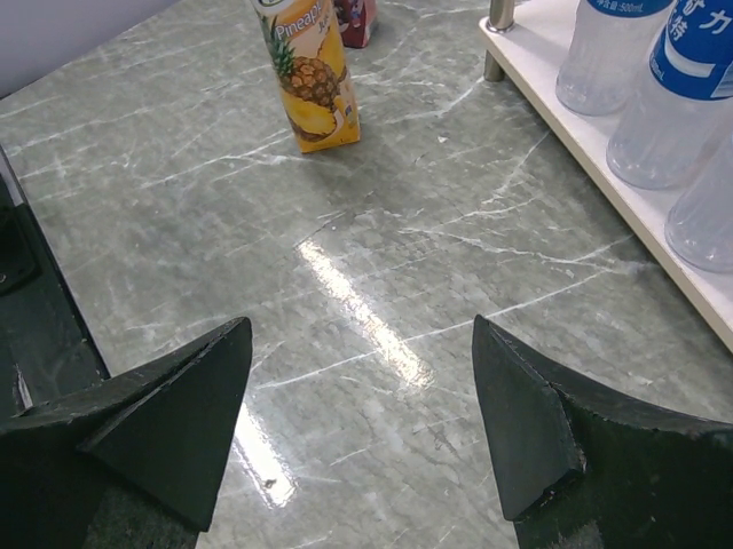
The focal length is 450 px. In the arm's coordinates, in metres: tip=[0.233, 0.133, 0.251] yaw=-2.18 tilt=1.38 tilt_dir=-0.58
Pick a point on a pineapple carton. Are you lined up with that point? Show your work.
Pineapple carton: pixel (299, 28)
Where the gripper would land, going straight down: (408, 439)
Gap right in the image: about -0.074 m
Gap up in the image: about 0.308 m
Image right, in the arm's axes = (cos(yaw), sin(yaw)) = (cos(-2.18), sin(-2.18)) = (-0.572, -0.820)
Image up, in the arm's axes = (-sin(yaw), cos(yaw)) = (0.820, -0.572)
Move = gap right * image right + gap up * image up = -0.074 * (-0.572, -0.820) + 0.308 * (0.820, -0.572) = (0.295, -0.115) m
Goal = tip + move = (0.233, 0.133) + (0.295, -0.115) = (0.528, 0.018) m
Length of the move = sqrt(0.295^2 + (-0.115)^2) = 0.317 m
Lined up (within 0.02 m)? 0.317 >= 0.02, so no
